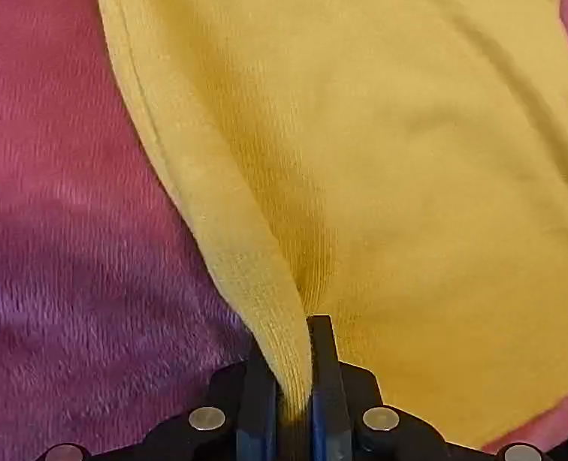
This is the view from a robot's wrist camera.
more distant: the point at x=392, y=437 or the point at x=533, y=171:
the point at x=533, y=171
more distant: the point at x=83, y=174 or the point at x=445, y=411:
the point at x=445, y=411
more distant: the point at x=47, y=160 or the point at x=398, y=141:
the point at x=398, y=141
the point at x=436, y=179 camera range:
16.9 cm
